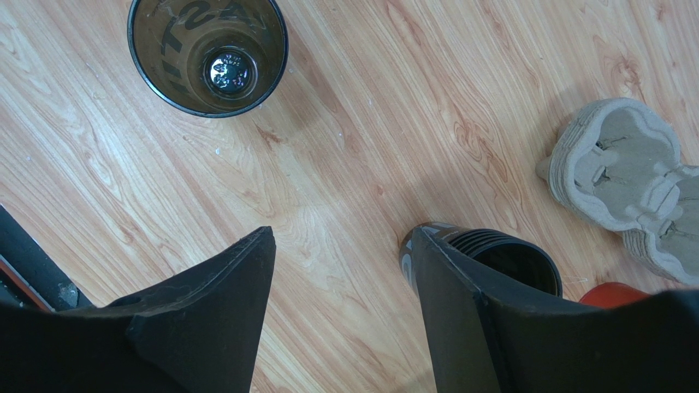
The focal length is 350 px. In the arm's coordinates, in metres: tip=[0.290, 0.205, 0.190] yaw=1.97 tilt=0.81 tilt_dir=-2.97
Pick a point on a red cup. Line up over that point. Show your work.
Red cup: at (615, 295)
Going straight down, the gripper lands at: (301, 196)
Offset right in the picture ≈ 0.330 m
Offset up in the picture ≈ -0.115 m
Picture right, in the arm's axes = (cos(yaw), sin(yaw)) = (cos(1.97), sin(1.97)) = (-0.389, 0.921)
Picture up, in the arm's axes = (-sin(yaw), cos(yaw)) = (-0.921, -0.389)
Move = offset right * picture right + offset up * picture up = 0.330 * (-0.389, 0.921) + (-0.115) * (-0.921, -0.389) = (-0.022, 0.349) m
New position = tip + move = (0.290, 0.205) + (-0.022, 0.349) = (0.268, 0.554) m
Distance to move = sqrt((-0.022)^2 + 0.349^2) = 0.350 m
Lined up to begin with (within 0.02 m)? 0.350 >= 0.02, so no
